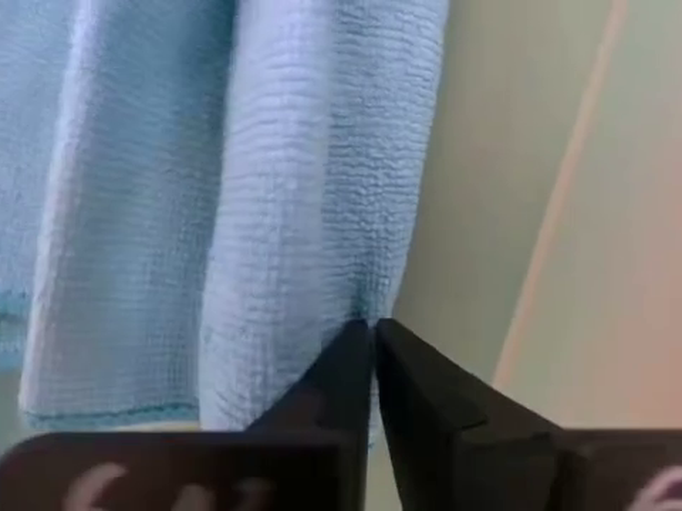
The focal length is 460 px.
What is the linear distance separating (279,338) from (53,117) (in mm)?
84

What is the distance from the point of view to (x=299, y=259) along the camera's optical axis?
95mm

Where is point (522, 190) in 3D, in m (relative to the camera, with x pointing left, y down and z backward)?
(-0.045, -0.016, -0.116)

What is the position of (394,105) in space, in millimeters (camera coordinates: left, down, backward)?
(-12, -34, -105)

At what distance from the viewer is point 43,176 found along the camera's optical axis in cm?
11.4

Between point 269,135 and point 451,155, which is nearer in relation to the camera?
point 269,135

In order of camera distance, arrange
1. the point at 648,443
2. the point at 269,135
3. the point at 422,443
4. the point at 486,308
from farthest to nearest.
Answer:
the point at 486,308 > the point at 269,135 > the point at 422,443 > the point at 648,443

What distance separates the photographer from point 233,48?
0.367ft

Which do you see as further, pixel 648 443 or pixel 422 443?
pixel 422 443

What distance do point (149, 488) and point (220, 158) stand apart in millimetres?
94

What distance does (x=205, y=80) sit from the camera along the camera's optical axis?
0.114 m

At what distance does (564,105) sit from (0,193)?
0.466ft

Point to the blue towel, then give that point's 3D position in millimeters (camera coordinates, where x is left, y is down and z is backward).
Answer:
(345,284), at (-1, 6, -102)

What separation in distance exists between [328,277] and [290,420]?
4.3 centimetres

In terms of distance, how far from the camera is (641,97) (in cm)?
11.2

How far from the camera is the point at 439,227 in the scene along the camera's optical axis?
119 mm

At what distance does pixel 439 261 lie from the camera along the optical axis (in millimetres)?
119

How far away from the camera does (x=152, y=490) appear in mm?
35
